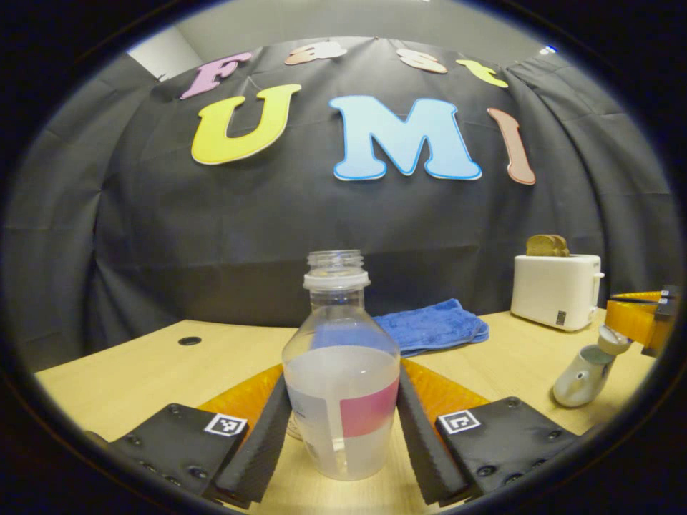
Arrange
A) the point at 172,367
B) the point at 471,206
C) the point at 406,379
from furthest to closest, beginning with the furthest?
the point at 471,206 > the point at 172,367 > the point at 406,379

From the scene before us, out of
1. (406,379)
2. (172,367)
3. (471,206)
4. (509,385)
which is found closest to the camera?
(406,379)

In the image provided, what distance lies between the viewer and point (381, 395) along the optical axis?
0.295 feet

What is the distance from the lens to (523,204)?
1.601 ft

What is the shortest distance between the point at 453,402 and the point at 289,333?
491 mm

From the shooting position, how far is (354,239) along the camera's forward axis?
499 millimetres

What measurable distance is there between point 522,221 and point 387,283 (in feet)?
1.455

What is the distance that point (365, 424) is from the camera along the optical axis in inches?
3.42

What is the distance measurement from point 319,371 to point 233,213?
523 mm

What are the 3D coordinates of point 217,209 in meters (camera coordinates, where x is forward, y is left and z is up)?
(0.508, 0.320, 0.139)

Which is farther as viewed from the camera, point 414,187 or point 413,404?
point 414,187

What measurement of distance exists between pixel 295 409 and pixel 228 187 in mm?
570

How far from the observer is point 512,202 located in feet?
1.599

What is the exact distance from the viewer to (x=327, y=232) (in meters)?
0.500

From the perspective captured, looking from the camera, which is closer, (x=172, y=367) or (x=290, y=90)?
(x=172, y=367)

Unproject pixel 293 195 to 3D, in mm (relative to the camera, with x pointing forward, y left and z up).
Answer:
(499, 114, 162)

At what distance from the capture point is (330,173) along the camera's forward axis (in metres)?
0.494

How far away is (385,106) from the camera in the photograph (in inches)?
19.06

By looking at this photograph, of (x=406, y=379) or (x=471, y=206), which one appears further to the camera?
(x=471, y=206)

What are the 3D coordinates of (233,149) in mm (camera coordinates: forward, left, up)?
(499, 292, 333)

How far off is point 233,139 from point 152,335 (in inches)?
26.07

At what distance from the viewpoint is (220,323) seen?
565 millimetres

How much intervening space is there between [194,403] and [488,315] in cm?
67.0
